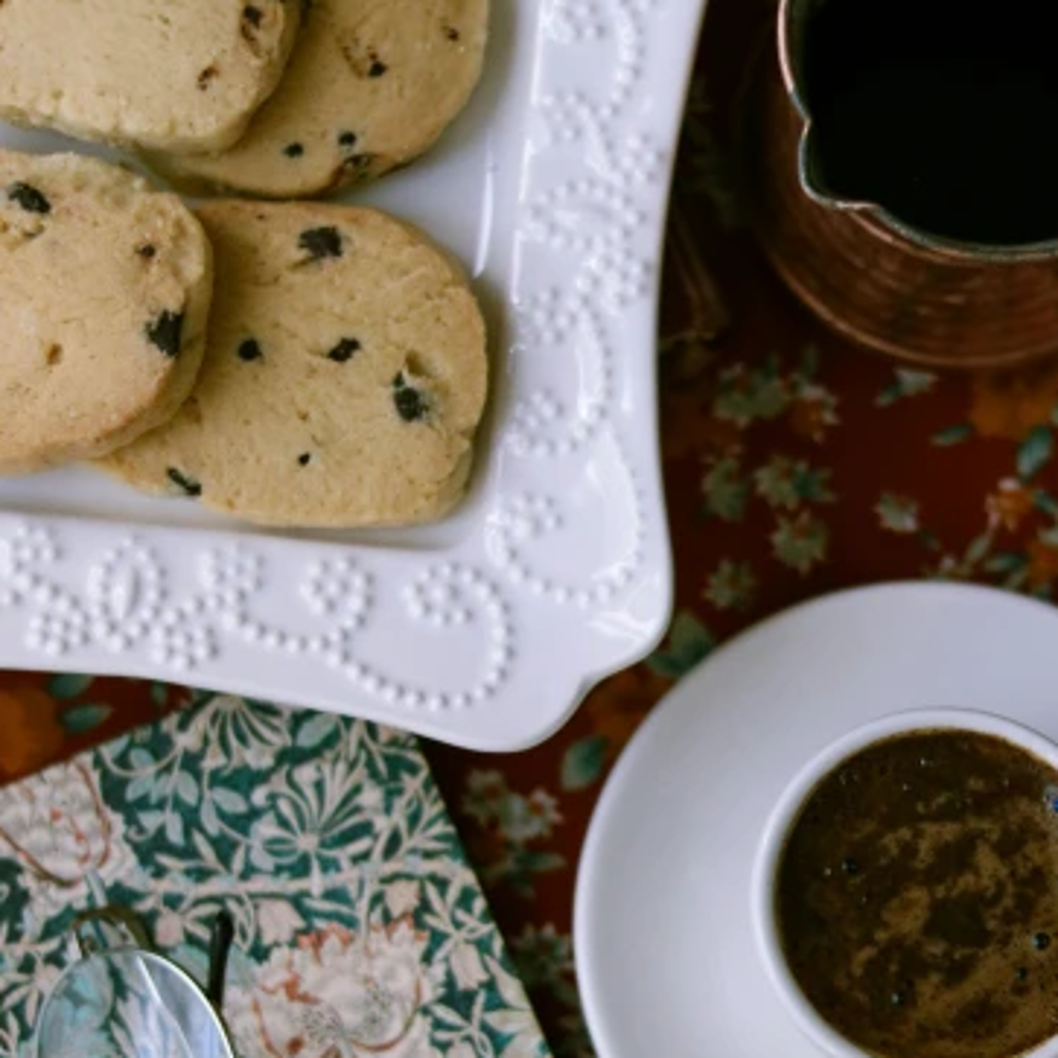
As far as I can tell, the shortbread cookie at (324, 374) is 476 millimetres from the camera.
As far as I can tell, pixel (698, 613) is 507 millimetres from the camera.
As far as I can tell, pixel (7, 913) is 499 millimetres from the camera.
As far as I can tell, pixel (421, 572) is 476 millimetres from the camera.
As far as I can tell, pixel (51, 225) is 467 millimetres from the camera.
The distance from the shortbread cookie at (324, 374) to pixel (421, 572) is 36 millimetres.
Going straight from pixel (698, 613) to pixel (51, 225) covers 127 millimetres.
